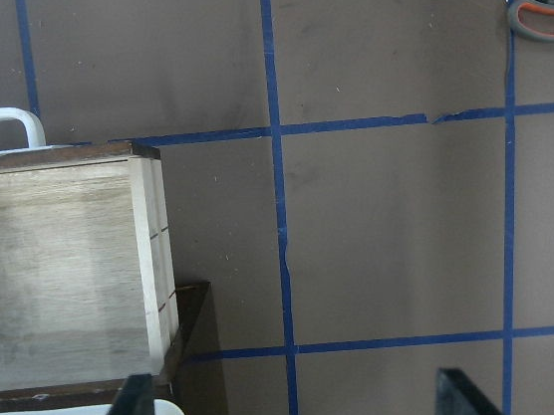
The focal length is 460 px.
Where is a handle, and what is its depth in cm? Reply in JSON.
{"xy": [544, 10], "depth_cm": 44.5}
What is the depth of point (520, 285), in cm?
49.4
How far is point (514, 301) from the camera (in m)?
0.497
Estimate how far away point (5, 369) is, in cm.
37.6
